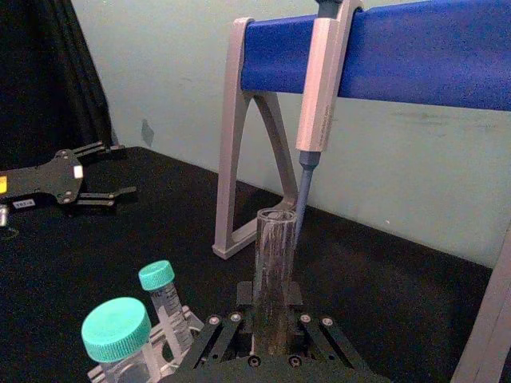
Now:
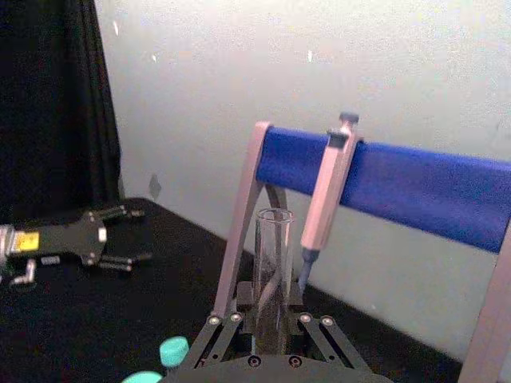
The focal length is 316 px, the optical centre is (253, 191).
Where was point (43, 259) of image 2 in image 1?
[15, 203]
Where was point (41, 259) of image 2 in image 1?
[14, 203]
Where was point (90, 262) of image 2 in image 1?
[67, 200]
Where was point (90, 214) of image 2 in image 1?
[63, 153]
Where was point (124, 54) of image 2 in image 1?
out of view
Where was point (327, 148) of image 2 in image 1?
[317, 18]
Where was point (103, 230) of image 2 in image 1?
[79, 167]
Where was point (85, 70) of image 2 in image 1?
[49, 10]
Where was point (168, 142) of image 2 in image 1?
[152, 79]
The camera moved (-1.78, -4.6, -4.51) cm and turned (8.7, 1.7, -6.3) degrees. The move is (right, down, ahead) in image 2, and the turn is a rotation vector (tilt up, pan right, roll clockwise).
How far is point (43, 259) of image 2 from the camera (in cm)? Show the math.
Match in image 1: (15, 203)
Lens distortion: small
Without the rotation = (15, 203) rotated by (-8.7, -1.7, 6.3) degrees = (-5, 225)
Disparity in x = -5 − 43 = -48 px
Pixels from centre = -5 − 253 = -258 px
Depth = (focal length × move right − pixels from centre × move ahead) ÷ disparity = (316 × (-1.78) − (-258) × (-4.51)) ÷ (-48) = (-562.48 − 1163.58) ÷ (-48) = -1726.06 ÷ (-48) = 36.0 cm
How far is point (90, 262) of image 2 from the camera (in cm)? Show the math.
Match in image 1: (67, 200)
Lens distortion: small
Without the rotation = (67, 200) rotated by (-8.7, -1.7, 6.3) degrees = (49, 227)
Disparity in x = 49 − 90 = -41 px
Pixels from centre = 49 − 253 = -204 px
Depth = (focal length × move right − pixels from centre × move ahead) ÷ disparity = (316 × (-1.78) − (-204) × (-4.51)) ÷ (-41) = (-562.48 − 920.04) ÷ (-41) = -1482.52 ÷ (-41) = 36.2 cm
